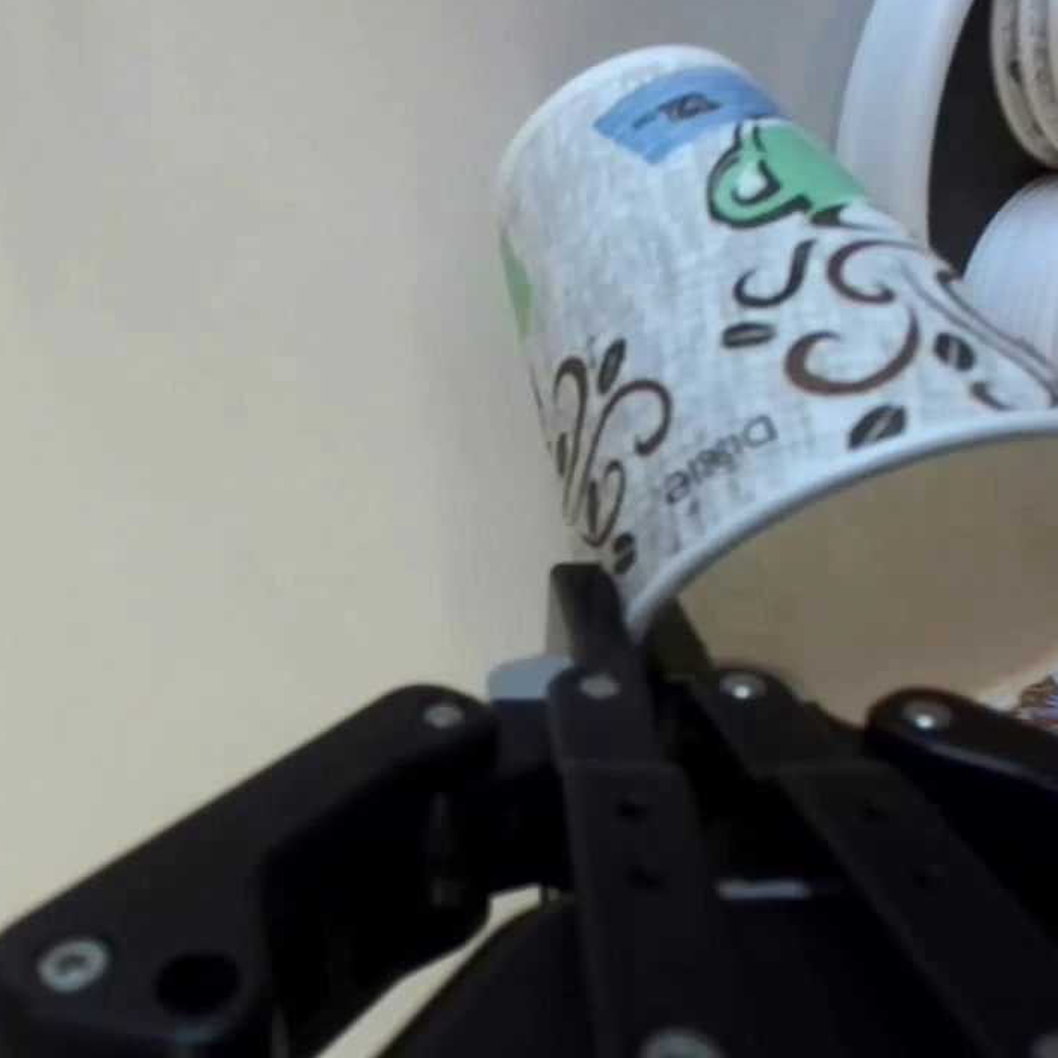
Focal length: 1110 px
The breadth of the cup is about 65 mm.
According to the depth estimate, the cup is 156 mm from the camera.
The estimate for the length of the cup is 126 mm.
